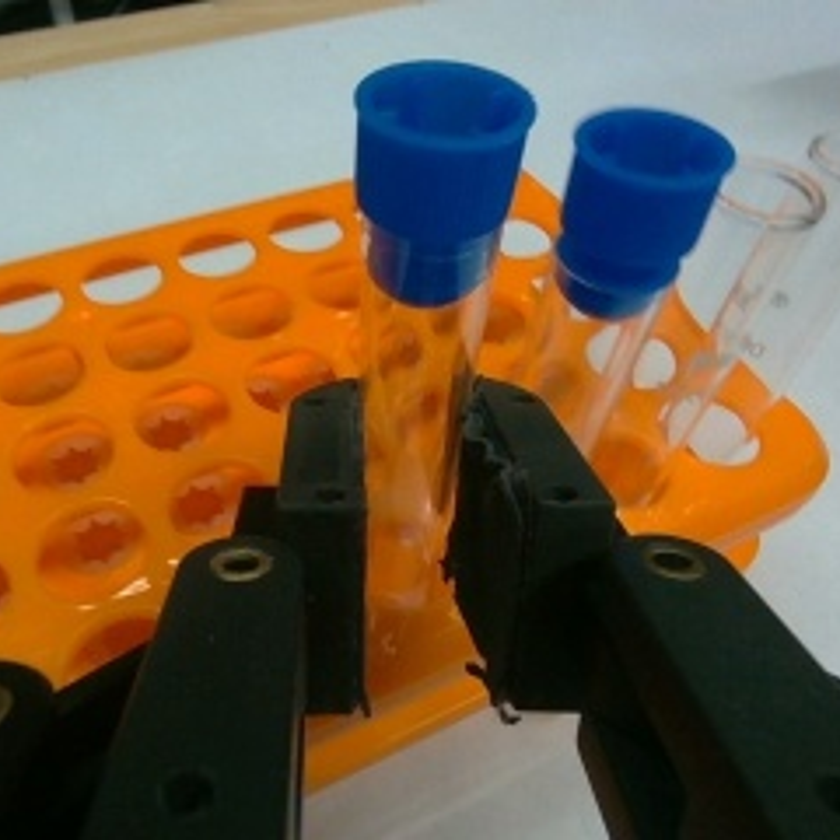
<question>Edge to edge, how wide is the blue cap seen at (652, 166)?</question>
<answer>I'd say 15 mm.</answer>
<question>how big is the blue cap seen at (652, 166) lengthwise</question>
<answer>I'd guess 23 mm.</answer>
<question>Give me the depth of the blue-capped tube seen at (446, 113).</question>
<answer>It's about 66 mm away.</answer>
